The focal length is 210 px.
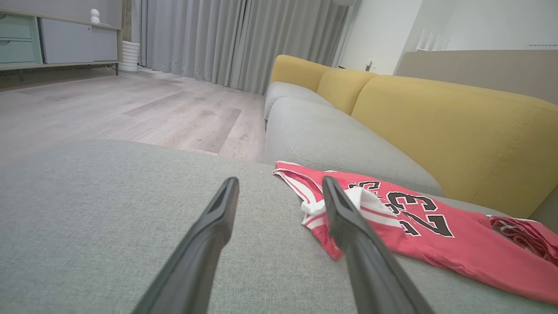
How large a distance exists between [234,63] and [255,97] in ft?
2.241

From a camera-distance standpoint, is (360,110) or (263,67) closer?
(360,110)

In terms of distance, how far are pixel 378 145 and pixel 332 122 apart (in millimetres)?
246

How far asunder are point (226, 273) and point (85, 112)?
5.371ft

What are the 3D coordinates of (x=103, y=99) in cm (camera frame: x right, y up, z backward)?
(-131.6, 50.8, -154.7)

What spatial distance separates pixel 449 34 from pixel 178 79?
3020 mm

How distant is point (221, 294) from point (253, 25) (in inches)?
142.07

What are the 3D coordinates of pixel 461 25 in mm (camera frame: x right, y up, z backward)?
(1257, 985, -1400)

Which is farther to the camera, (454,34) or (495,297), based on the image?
(454,34)

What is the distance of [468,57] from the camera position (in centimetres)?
108.5

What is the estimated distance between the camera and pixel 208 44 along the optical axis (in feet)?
10.158

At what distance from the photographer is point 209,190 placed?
290 mm

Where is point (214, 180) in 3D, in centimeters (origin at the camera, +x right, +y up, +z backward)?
(-9.6, -1.9, -31.7)

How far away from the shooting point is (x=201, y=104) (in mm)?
2064

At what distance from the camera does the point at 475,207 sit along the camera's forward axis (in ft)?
1.724

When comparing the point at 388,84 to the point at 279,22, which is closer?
the point at 388,84

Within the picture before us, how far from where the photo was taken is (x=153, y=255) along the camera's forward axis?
0.611 ft

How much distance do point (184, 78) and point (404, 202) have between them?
3380mm

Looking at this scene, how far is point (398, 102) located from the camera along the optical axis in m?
1.105

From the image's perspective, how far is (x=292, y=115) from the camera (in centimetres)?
99.2

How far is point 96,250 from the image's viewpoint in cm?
17.8

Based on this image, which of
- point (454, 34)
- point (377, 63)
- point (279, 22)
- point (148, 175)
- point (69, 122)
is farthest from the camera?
point (279, 22)

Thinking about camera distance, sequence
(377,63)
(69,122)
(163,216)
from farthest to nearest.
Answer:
1. (377,63)
2. (69,122)
3. (163,216)
